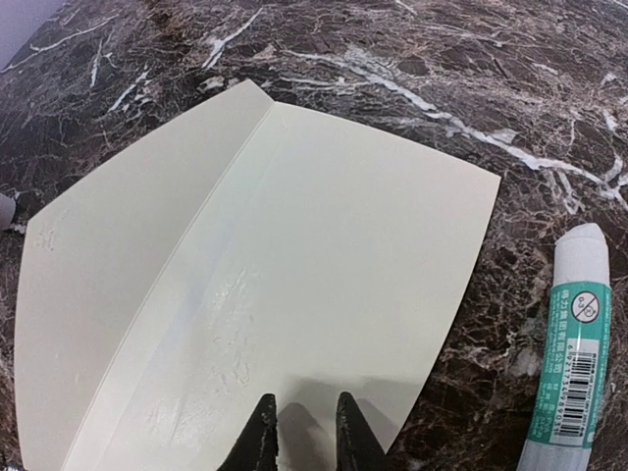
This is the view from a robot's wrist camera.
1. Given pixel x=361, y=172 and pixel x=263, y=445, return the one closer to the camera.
Pixel x=263, y=445.
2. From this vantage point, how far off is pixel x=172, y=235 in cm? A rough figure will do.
13 cm.
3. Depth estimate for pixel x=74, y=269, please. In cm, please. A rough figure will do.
11 cm.
